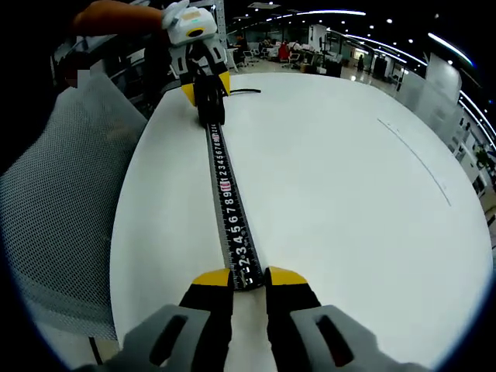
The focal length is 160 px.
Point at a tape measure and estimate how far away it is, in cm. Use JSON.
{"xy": [236, 240], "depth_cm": 13.0}
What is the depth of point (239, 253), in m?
0.122
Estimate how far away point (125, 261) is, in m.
0.128
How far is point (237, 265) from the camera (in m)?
0.116
